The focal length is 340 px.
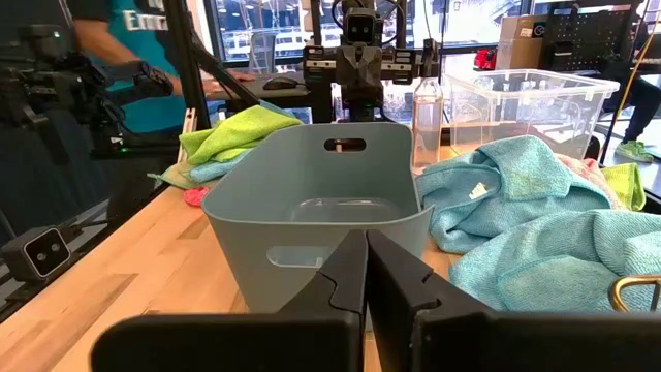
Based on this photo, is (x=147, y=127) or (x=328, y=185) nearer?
(x=328, y=185)

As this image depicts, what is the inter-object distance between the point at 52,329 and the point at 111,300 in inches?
1.94

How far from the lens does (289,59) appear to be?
138.81 inches

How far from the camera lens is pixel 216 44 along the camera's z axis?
3542 millimetres

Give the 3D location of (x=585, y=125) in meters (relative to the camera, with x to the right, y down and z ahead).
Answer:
(0.369, -0.090, 0.494)

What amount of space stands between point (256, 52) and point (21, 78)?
9.106 feet

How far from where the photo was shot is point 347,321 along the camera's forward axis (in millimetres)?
35

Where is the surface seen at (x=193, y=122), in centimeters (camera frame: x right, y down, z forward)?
(-31.2, -13.8, 72.6)

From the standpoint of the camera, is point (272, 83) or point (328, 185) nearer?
point (328, 185)

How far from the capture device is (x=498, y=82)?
686 mm

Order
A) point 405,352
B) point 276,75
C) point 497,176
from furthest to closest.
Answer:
1. point 276,75
2. point 497,176
3. point 405,352

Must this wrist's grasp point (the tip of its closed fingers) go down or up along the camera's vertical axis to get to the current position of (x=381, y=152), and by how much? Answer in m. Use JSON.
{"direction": "up", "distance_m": 0.065}

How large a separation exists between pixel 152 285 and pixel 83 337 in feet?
0.241

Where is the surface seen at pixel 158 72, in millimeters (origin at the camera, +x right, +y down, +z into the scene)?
(-517, -327, 964)

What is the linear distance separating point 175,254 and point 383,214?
276mm

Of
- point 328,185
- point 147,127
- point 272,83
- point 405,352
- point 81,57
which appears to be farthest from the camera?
point 272,83

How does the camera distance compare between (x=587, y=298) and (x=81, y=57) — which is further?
(x=81, y=57)

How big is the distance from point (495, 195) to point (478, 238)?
52 millimetres

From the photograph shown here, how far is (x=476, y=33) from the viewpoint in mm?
3323

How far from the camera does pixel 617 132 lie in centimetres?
300.1

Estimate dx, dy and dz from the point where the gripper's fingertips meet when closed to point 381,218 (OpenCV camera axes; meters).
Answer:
(0.051, 0.026, 0.352)

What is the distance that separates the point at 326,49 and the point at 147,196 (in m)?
0.400

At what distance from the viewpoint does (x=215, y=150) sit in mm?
572

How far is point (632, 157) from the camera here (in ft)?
9.299

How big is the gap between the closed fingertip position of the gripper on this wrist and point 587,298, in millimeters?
245

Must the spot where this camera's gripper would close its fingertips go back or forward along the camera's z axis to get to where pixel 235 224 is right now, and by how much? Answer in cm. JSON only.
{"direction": "forward", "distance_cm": 12.5}

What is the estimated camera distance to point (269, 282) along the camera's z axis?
0.259 m
